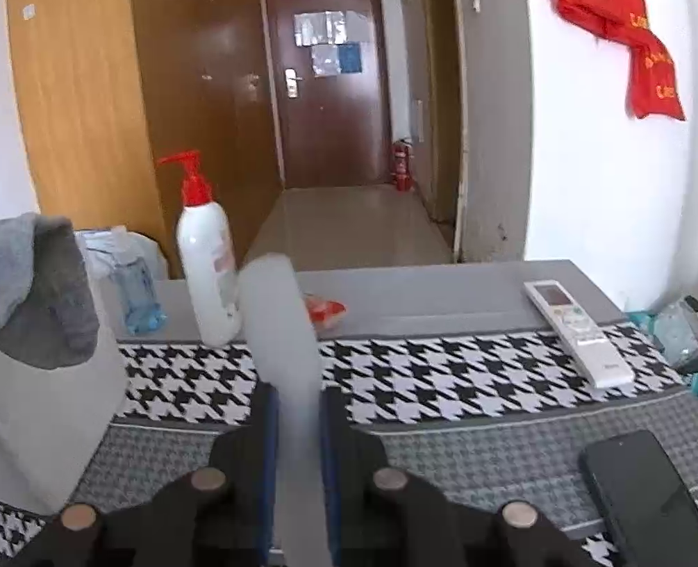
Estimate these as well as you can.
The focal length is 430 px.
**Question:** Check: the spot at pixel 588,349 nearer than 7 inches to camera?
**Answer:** no

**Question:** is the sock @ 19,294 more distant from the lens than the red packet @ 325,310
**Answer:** no

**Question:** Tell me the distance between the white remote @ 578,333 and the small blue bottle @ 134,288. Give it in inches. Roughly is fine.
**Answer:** about 19 inches

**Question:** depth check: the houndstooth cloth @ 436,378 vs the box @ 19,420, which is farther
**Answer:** the houndstooth cloth

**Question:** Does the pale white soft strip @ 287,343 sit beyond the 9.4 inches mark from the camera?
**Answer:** no

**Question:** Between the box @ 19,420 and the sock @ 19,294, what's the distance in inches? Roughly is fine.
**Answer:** about 6 inches

